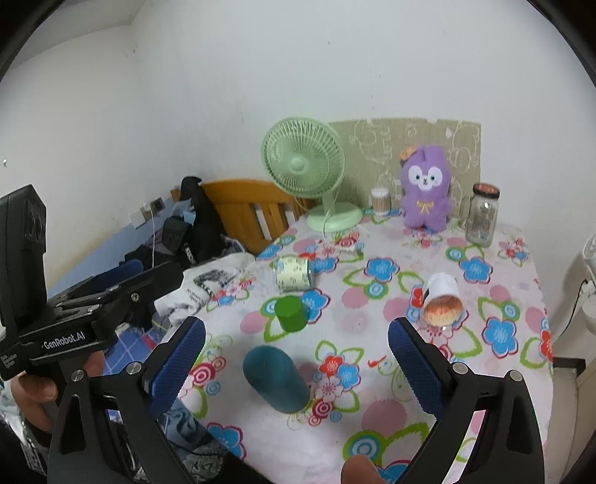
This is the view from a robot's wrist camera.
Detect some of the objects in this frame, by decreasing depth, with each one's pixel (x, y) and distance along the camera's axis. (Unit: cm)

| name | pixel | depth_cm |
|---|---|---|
| black bag | [203, 241] | 102.4 |
| black bag | [174, 228] | 100.3 |
| wooden headboard | [236, 201] | 99.2 |
| green electric fan | [304, 157] | 49.7 |
| purple plush toy | [425, 174] | 48.8 |
| glass jar | [480, 224] | 40.2 |
| green cylinder | [290, 311] | 37.3 |
| teal cylinder | [269, 370] | 21.9 |

